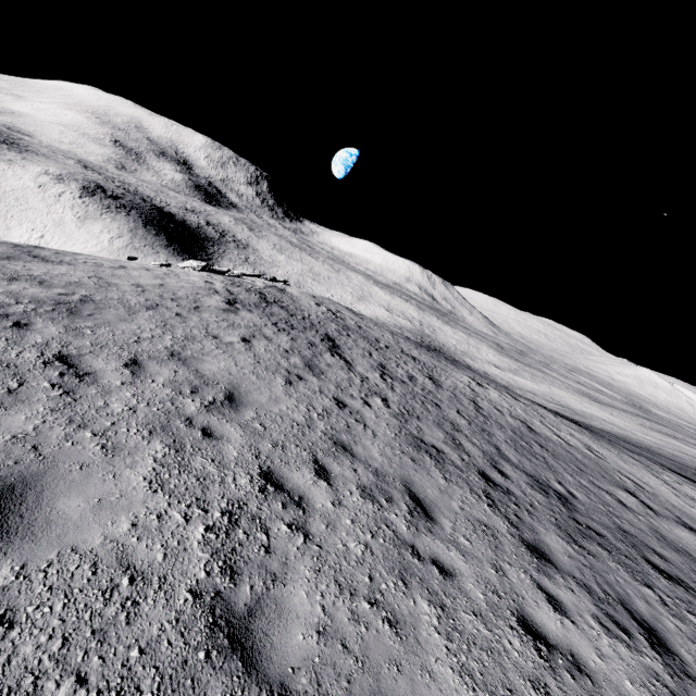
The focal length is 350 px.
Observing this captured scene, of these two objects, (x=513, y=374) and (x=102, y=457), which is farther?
(x=513, y=374)

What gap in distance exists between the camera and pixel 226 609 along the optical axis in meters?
3.34

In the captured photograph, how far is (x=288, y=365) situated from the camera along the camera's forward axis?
10141 mm

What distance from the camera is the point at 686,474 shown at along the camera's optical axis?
80.6 ft

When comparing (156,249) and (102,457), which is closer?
(102,457)

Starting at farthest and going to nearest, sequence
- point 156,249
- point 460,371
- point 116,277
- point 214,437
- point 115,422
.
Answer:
1. point 156,249
2. point 460,371
3. point 116,277
4. point 214,437
5. point 115,422

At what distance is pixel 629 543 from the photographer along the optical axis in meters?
8.62

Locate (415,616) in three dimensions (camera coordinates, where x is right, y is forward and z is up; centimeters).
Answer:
(81, 414, -319)

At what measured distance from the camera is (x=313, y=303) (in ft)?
74.9

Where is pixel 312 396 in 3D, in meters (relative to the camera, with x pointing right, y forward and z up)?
(-0.90, 8.84, -1.23)

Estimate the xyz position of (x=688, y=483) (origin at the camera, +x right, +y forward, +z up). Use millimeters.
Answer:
(19502, 19906, -7745)

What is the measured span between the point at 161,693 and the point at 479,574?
4391 millimetres

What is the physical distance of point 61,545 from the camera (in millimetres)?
3250

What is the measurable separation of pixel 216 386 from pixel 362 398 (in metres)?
4.38

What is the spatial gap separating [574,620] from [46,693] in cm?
640

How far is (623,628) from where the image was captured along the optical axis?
18.2ft

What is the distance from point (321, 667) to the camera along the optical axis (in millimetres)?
3217

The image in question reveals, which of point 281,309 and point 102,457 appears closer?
point 102,457

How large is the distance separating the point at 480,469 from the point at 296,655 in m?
6.98

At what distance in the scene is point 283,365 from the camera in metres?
9.95

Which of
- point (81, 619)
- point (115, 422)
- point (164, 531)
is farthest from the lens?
point (115, 422)

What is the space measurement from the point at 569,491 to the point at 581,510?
1055 mm

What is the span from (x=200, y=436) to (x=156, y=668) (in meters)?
3.14
